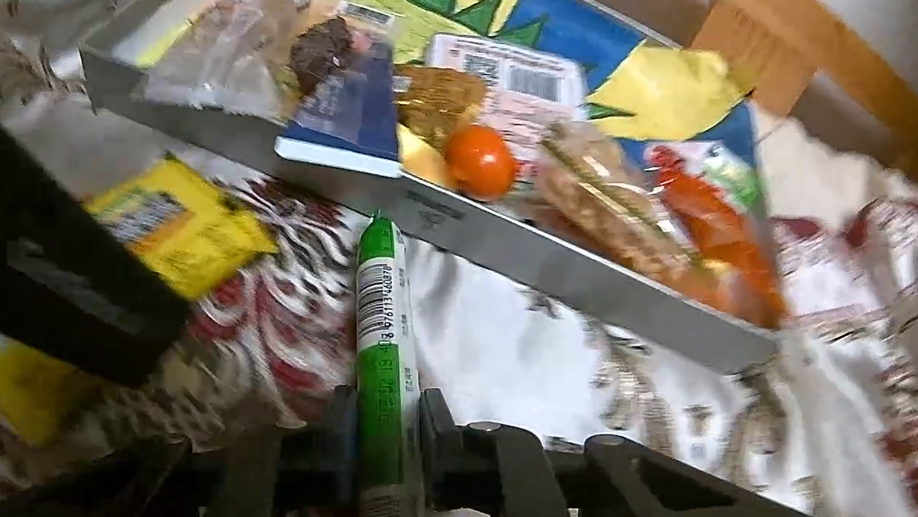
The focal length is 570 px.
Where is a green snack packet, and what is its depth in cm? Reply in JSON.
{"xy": [388, 473], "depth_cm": 12.3}
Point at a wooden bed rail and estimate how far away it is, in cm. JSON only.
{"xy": [761, 22], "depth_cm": 36.9}
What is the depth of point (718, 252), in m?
0.21
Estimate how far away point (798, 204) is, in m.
0.32
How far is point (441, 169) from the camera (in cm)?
23.2
